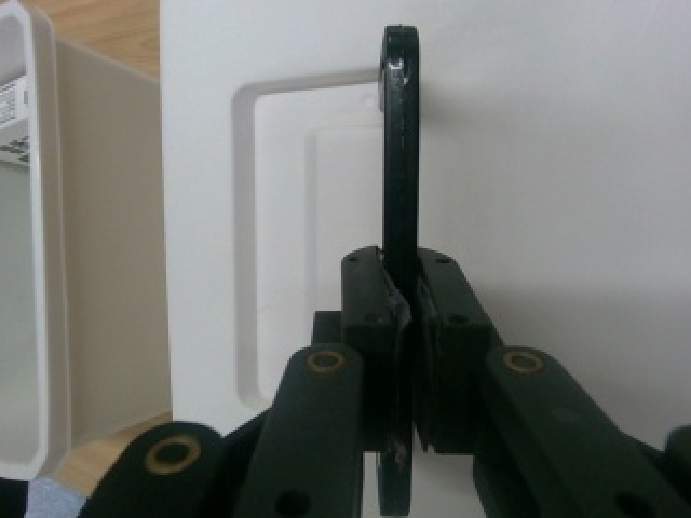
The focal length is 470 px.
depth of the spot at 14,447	0.257 metres.
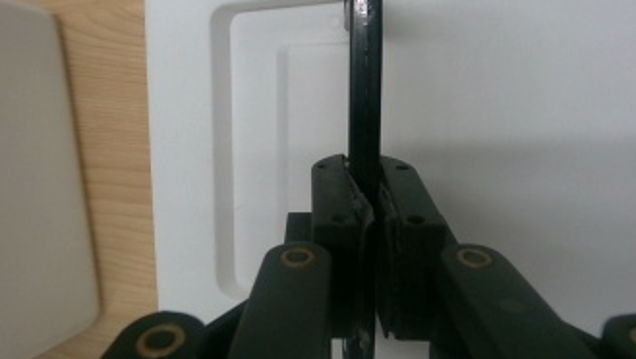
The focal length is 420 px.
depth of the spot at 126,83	0.262 metres.
